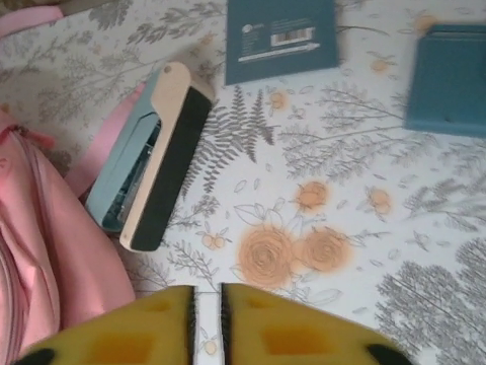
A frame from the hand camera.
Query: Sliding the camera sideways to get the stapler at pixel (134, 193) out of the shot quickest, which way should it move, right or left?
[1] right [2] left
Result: [1] right
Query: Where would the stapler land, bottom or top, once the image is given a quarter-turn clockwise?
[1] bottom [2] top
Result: [2] top
